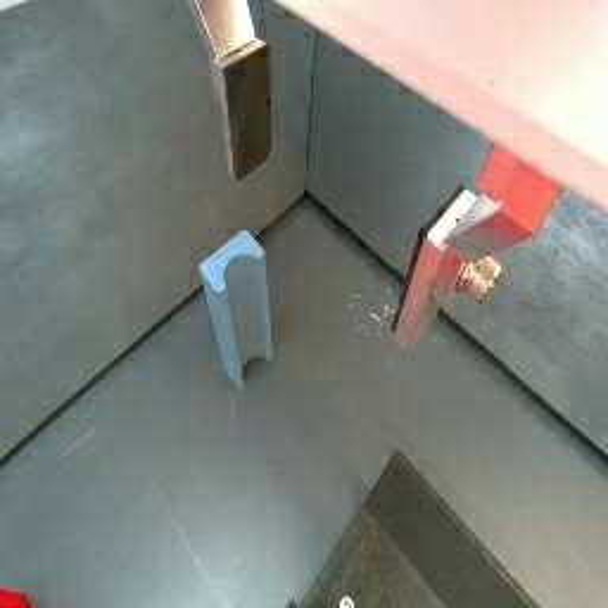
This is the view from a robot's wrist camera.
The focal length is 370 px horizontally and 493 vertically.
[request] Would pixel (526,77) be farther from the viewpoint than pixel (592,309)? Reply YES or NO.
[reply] NO
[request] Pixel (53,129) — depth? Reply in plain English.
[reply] 286 mm or so.
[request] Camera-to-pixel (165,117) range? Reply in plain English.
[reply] About 328 mm.
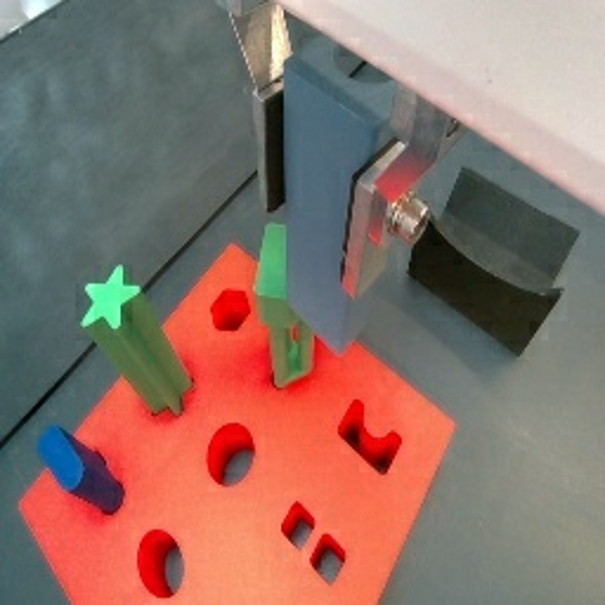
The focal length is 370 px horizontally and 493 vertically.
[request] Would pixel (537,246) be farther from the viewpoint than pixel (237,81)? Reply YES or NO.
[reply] NO
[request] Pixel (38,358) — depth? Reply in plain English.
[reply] 352 mm or so.
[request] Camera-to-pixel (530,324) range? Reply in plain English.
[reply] About 310 mm.
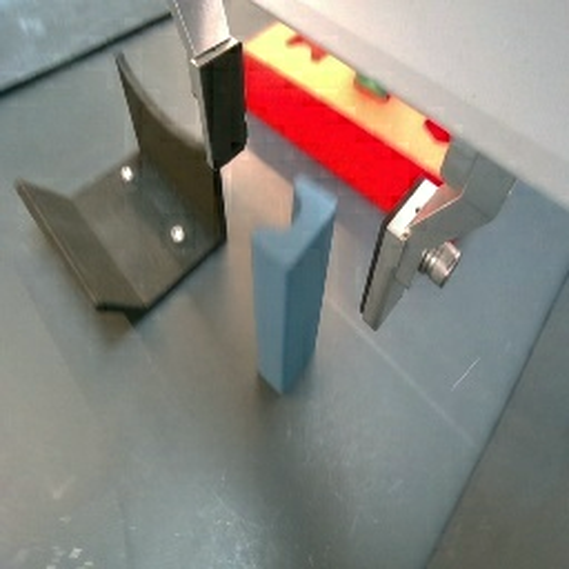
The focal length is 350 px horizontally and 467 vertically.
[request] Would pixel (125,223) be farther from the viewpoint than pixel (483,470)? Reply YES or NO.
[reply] YES
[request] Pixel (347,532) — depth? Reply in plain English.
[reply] 191 mm or so.
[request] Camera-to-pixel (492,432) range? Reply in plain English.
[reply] About 217 mm.
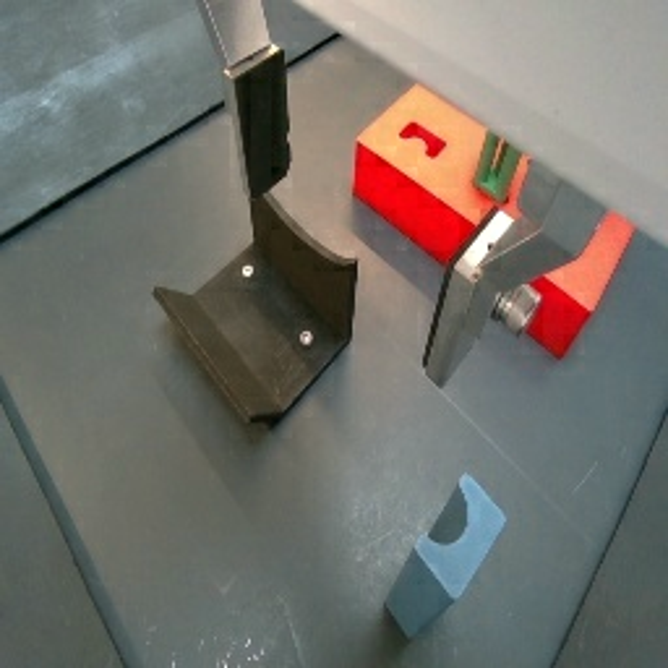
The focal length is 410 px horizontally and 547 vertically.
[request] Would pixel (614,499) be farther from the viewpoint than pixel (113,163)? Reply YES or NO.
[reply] NO
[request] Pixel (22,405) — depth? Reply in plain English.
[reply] 313 mm or so.
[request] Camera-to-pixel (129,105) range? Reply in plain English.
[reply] About 437 mm.
